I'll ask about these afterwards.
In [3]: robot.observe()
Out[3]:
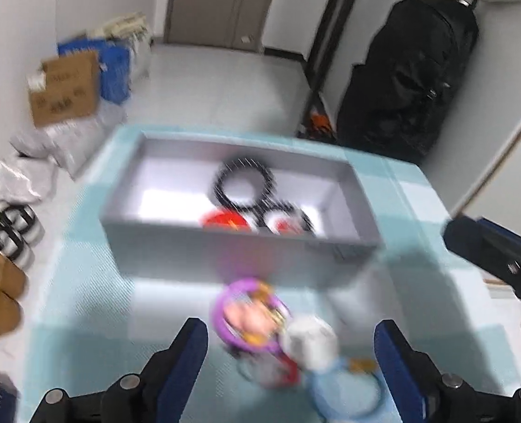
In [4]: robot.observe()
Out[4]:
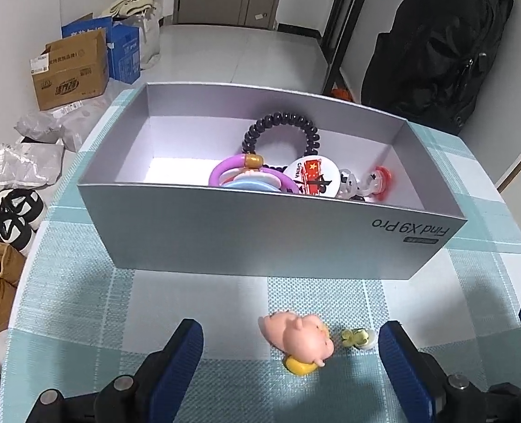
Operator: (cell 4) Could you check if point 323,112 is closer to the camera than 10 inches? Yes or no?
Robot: Yes
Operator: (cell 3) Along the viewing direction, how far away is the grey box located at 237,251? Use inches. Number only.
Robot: 6.8
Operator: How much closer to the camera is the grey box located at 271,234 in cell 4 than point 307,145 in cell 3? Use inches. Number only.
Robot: 9.9
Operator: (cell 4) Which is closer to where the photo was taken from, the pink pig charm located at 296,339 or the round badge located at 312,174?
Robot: pink pig charm
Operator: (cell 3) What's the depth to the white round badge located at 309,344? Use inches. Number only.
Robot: 6.6
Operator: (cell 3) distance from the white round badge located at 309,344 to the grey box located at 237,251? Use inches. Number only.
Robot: 3.0
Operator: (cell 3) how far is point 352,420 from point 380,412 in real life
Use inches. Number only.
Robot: 0.9
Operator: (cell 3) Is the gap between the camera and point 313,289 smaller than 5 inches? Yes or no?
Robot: No
